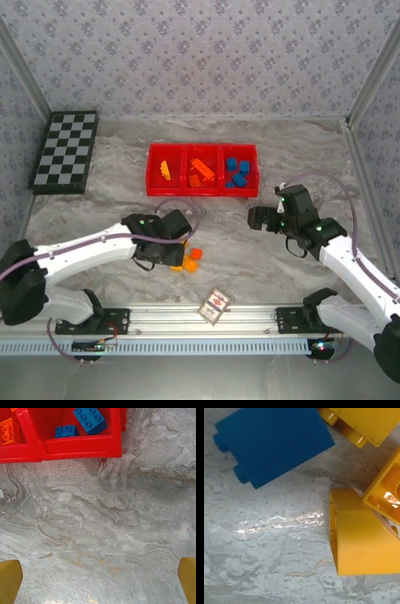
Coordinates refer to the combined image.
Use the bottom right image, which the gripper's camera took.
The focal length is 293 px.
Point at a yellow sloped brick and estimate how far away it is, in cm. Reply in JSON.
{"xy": [362, 533], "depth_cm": 12.6}
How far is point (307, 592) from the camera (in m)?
0.169
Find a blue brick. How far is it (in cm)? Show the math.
Location: (275, 432)
Edge pixels: (233, 456), (315, 409)
Size in pixels = √((315 - 233)² + (456 - 409)²) = 95 px
Actual size ≈ 3.8 cm
Distance from the camera = focal length × actual size / size in pixels = 293 × 3.8 / 95 = 11.7 cm
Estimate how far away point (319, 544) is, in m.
0.162
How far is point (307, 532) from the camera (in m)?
0.160
